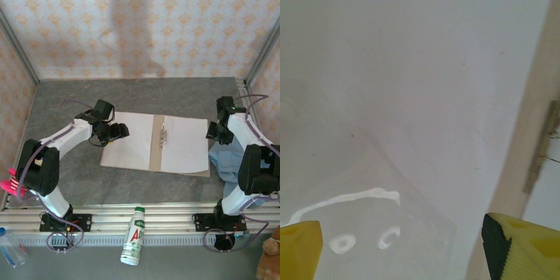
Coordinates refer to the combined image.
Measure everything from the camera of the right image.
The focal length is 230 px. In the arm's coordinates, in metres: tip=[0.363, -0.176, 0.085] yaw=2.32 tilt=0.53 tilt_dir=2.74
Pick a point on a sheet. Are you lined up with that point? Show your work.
Sheet: pixel (390, 81)
Where the gripper would land: (352, 169)
Offset right in the image ~ 0.030 m
Offset up in the image ~ 0.058 m
Image right, in the arm's axes = (cos(yaw), sin(yaw)) = (cos(2.32), sin(2.32)) = (-0.681, 0.732)
Image up, in the arm's axes = (-sin(yaw), cos(yaw)) = (-0.732, -0.681)
Move = offset right * image right + offset up * image up = 0.030 * (-0.681, 0.732) + 0.058 * (-0.732, -0.681) = (-0.063, -0.018) m
Goal = tip + move = (0.363, -0.176) + (-0.063, -0.018) = (0.300, -0.194) m
Distance to move = sqrt((-0.063)**2 + (-0.018)**2) = 0.066 m
Lined up (within 0.02 m)? 0.066 >= 0.02, so no
